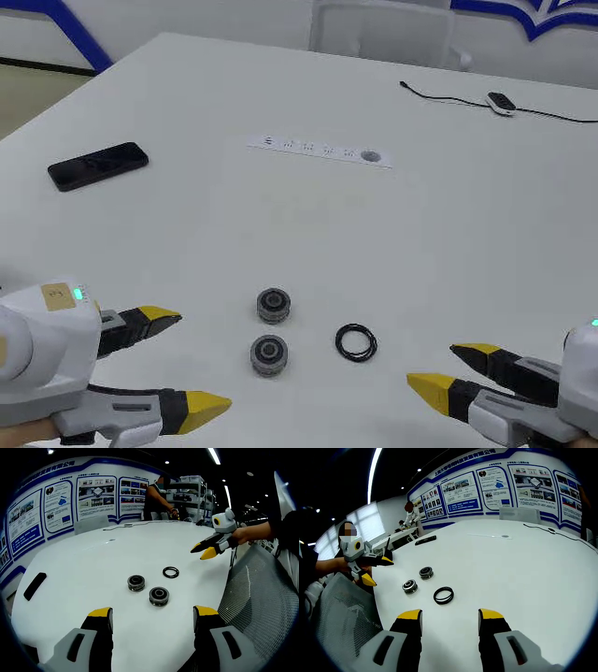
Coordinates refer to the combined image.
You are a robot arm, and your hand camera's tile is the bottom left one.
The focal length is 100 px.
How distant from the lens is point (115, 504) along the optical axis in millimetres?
1951

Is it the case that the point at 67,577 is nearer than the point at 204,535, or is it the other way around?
the point at 67,577

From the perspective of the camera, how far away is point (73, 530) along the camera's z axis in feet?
5.050

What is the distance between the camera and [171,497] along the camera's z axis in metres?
2.317

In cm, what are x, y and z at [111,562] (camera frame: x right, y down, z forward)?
(-14.9, -0.2, 34.2)

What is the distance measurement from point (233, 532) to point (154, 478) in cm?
314.3

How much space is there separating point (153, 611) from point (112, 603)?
90 millimetres

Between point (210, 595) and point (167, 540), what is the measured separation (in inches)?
16.43

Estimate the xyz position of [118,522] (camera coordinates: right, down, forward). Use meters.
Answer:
(-0.827, -1.028, 2.255)

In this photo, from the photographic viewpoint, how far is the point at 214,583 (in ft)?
0.806

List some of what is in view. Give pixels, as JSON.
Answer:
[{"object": "black phone", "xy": [35, 586]}, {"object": "black rubber ring", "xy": [171, 572]}]

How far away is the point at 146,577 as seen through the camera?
0.274 meters

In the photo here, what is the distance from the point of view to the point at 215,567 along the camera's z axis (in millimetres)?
320

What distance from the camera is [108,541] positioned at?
55.3 centimetres

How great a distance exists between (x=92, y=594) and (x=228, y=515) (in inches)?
17.28

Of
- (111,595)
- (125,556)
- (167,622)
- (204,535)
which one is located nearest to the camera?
(167,622)

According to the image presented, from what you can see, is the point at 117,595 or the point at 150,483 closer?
the point at 117,595

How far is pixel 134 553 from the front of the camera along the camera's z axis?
15.89 inches
